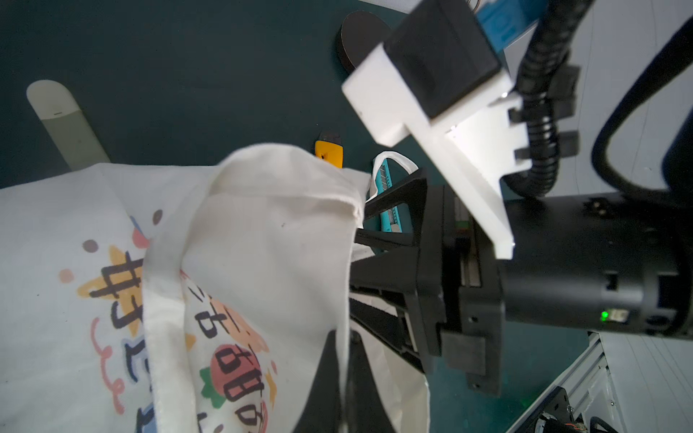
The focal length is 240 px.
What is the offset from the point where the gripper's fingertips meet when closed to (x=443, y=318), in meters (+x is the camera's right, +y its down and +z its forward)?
(0.046, -0.004, 0.016)

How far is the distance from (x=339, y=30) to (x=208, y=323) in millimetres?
398

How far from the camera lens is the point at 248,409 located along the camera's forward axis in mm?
194

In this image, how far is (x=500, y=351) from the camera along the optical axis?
105 mm

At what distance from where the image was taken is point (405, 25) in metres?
0.073

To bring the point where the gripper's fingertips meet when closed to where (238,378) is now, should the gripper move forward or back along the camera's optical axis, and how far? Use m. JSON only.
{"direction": "forward", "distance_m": 0.097}

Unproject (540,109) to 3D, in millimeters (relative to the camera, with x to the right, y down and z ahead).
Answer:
(70, -34, 85)

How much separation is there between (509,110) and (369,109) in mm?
52

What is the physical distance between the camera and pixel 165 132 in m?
0.253

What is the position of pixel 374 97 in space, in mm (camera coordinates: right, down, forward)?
(10, -35, 81)

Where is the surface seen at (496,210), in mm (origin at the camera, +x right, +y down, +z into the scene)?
(58, 0, 91)

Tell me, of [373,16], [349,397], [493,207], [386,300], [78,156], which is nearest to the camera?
[349,397]

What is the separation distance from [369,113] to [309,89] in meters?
0.289

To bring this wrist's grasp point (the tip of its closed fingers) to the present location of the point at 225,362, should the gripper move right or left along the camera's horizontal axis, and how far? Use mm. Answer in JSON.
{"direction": "left", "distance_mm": 94}

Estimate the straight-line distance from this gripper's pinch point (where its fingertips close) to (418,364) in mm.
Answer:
73

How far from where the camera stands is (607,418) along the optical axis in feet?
1.723

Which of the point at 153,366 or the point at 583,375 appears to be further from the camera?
the point at 583,375

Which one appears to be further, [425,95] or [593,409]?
[593,409]

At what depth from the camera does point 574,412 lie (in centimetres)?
47.3

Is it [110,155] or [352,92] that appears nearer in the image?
[352,92]

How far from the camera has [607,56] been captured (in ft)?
1.608

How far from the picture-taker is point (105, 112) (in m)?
0.233

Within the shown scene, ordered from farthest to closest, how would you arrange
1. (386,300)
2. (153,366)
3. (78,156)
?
(78,156) → (153,366) → (386,300)

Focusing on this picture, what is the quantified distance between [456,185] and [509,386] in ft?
1.677

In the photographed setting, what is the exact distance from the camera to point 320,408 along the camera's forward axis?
6.1cm

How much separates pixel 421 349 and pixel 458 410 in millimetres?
346
